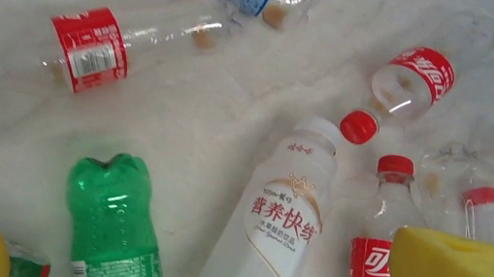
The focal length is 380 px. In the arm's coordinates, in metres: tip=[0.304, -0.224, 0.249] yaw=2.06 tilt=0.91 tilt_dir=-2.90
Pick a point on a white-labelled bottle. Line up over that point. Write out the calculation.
White-labelled bottle: pixel (268, 240)
Going straight down, the gripper lands at: (119, 265)
Gap right in the image ≈ 0.102 m
Gap up in the image ≈ 0.015 m
Image right, in the arm's axes = (cos(yaw), sin(yaw)) = (cos(2.06), sin(2.06)) = (-0.470, 0.883)
Image up, in the arm's axes = (-sin(yaw), cos(yaw)) = (-0.883, -0.470)
Move = gap right × image right + gap up × image up = 0.102 × (-0.470, 0.883) + 0.015 × (-0.883, -0.470) = (-0.061, 0.083) m
Goal = tip + move = (0.304, -0.224) + (-0.061, 0.083) = (0.243, -0.141) m
Length of the move = √((-0.061)² + 0.083²) = 0.103 m
Lined up to begin with (within 0.02 m)? 0.103 ≥ 0.02, so no
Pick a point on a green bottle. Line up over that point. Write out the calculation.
Green bottle: pixel (113, 245)
Going straight down, the gripper lands at: (119, 265)
Gap right in the image ≈ -0.004 m
Gap up in the image ≈ 0.011 m
Image right, in the arm's axes = (cos(yaw), sin(yaw)) = (cos(2.06), sin(2.06)) = (-0.470, 0.883)
Image up, in the arm's axes = (-sin(yaw), cos(yaw)) = (-0.883, -0.470)
Move = gap right × image right + gap up × image up = -0.004 × (-0.470, 0.883) + 0.011 × (-0.883, -0.470) = (-0.008, -0.009) m
Goal = tip + move = (0.304, -0.224) + (-0.008, -0.009) = (0.296, -0.233) m
Length of the move = √((-0.008)² + (-0.009)²) = 0.012 m
Lined up to begin with (within 0.02 m)? 0.012 < 0.02, so yes
